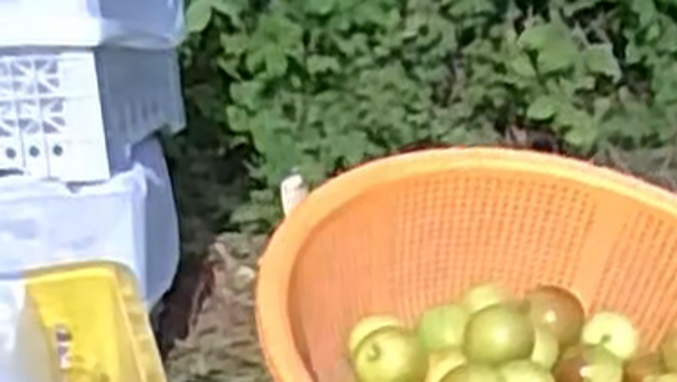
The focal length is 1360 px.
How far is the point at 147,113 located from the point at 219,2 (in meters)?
0.43

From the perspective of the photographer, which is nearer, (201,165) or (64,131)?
(64,131)

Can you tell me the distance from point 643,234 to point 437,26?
1437mm

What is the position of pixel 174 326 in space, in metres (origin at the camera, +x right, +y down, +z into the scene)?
(-0.194, 0.161, 1.607)

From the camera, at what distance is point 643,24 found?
6.715ft

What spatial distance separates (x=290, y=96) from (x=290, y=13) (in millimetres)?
127

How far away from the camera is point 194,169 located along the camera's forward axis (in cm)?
206.9

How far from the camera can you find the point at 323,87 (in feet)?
6.75

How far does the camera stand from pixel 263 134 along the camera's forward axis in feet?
6.94

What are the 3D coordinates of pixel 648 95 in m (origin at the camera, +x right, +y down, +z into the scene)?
(0.487, -0.150, 2.129)

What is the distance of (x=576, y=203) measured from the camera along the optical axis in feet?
2.37

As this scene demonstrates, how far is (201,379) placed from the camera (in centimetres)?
145.8

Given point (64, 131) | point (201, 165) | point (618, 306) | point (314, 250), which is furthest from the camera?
point (201, 165)

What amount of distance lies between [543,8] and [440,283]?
1.47 metres

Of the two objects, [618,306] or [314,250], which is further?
[618,306]

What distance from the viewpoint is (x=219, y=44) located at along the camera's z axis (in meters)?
2.09

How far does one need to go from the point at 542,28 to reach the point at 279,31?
40.5cm

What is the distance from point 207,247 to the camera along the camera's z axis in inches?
76.56

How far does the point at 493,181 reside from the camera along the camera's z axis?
71.6cm

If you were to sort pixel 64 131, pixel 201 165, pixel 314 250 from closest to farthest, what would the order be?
1. pixel 314 250
2. pixel 64 131
3. pixel 201 165

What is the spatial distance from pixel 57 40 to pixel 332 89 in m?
0.69

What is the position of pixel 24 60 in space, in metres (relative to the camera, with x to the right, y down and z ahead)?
(-0.318, -0.131, 1.401)

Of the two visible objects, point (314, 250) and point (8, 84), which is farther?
point (8, 84)
